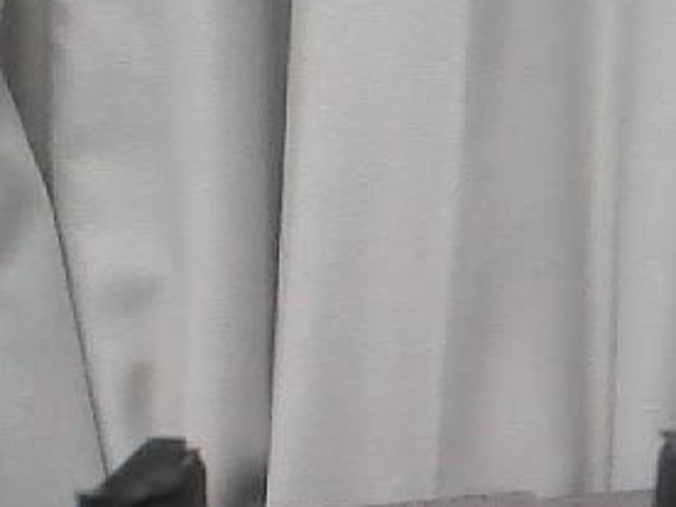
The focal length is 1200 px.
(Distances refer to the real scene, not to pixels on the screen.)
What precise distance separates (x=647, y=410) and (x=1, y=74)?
36.1cm

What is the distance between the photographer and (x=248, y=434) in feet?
1.987

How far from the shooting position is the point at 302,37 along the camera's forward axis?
55.5 cm

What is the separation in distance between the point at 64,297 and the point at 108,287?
0.022 metres

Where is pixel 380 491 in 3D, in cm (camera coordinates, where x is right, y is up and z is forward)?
(2.2, -12.1, 61.6)

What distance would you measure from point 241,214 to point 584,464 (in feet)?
0.768

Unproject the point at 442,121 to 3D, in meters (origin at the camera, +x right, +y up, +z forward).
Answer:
(0.049, 0.062, 0.563)

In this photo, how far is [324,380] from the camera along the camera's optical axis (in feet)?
1.953

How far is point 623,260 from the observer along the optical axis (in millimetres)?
618

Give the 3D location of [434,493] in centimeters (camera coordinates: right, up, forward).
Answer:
(5.0, -12.4, 62.3)

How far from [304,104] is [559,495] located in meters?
0.249

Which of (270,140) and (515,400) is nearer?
(270,140)

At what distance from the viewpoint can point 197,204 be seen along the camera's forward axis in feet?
1.868

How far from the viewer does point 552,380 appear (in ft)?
2.044

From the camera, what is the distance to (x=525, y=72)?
584mm

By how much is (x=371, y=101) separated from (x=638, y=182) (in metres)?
0.149

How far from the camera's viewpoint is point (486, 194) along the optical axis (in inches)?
23.00

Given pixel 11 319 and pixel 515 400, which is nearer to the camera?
pixel 11 319

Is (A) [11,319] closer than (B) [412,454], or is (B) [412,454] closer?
(A) [11,319]

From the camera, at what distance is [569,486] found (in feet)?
2.105

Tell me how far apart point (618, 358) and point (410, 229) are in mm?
141
